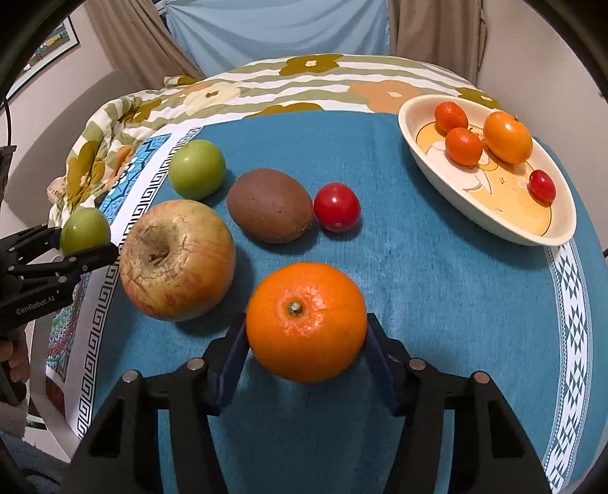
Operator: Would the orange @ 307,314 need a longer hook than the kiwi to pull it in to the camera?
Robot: no
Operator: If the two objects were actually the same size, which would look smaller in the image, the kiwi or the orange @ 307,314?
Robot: the kiwi
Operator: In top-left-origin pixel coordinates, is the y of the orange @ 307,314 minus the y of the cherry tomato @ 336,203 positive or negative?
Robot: positive
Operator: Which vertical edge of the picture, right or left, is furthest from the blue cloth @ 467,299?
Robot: left
